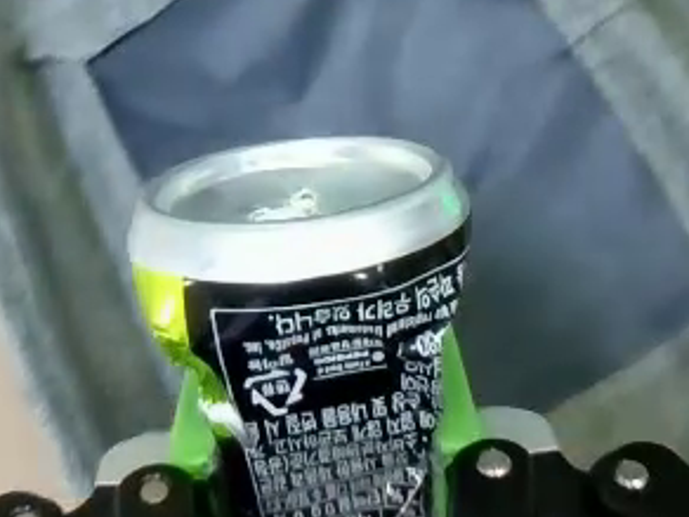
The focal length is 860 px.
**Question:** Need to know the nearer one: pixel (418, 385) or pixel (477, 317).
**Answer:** Pixel (418, 385).

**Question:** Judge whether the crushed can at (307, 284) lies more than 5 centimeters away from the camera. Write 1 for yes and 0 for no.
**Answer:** 1

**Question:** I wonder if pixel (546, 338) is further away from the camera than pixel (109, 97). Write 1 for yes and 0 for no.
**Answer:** 0

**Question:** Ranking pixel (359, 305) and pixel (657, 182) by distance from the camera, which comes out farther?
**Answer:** Pixel (657, 182).

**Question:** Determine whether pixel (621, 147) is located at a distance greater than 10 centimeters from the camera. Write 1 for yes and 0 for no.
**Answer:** 1

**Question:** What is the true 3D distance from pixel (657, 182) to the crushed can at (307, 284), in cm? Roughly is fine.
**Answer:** 20 centimeters.

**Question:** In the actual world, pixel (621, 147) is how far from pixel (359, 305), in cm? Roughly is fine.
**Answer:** 19 centimeters.

